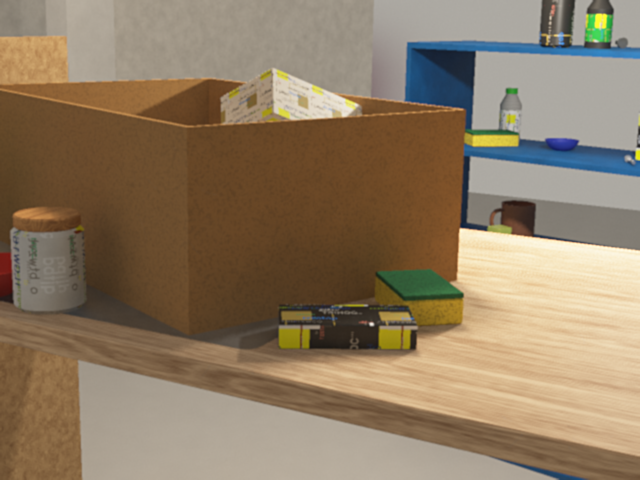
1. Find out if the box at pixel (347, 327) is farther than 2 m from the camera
no
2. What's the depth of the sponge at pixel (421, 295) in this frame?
about 1.114 m
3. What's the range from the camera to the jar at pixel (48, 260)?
about 1.118 m
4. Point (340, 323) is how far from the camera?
about 1.039 m
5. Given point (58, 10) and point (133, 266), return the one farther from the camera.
point (58, 10)
